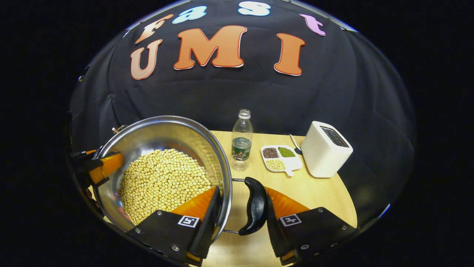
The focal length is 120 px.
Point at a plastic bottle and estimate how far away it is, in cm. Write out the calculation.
Location: (242, 131)
Opposite edges: (232, 138), (251, 141)
Apparent size = sqrt((251 - 232)**2 + (141 - 138)**2) = 19 px
Actual size ~ 5.8 cm
Distance from the camera = focal length * actual size / apparent size = 120 * 5.8 / 19 = 36.6 cm
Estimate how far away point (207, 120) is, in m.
0.725
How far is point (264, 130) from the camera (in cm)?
76.8
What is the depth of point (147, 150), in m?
0.215
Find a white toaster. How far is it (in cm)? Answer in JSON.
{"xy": [326, 148], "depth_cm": 31.8}
